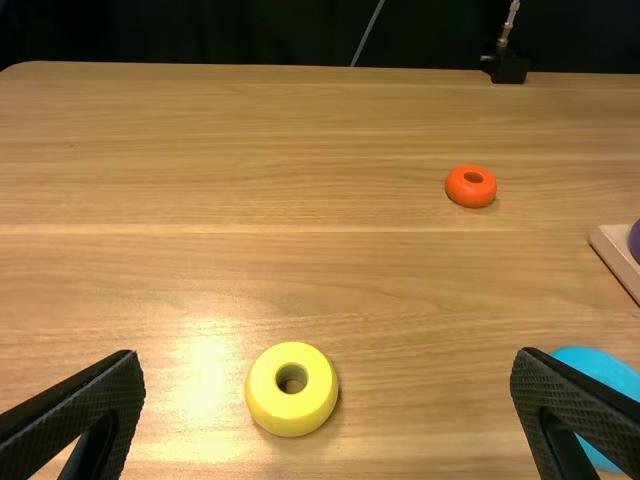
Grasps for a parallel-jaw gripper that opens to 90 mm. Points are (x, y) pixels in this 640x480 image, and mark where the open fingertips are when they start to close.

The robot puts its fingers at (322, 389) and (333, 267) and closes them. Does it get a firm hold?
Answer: No

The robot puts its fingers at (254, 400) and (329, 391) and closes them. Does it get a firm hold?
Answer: No

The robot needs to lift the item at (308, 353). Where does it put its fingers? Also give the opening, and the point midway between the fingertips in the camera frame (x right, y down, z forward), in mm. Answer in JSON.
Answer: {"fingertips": [[227, 400], [356, 390]], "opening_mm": 68, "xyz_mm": [-16, 84, 207]}

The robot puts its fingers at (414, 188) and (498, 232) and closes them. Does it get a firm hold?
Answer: No

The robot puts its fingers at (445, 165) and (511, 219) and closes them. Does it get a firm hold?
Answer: Yes

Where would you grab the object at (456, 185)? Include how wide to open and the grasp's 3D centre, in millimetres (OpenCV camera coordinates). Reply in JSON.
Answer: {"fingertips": [[433, 181], [506, 203]], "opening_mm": 65, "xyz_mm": [129, -41, 346]}

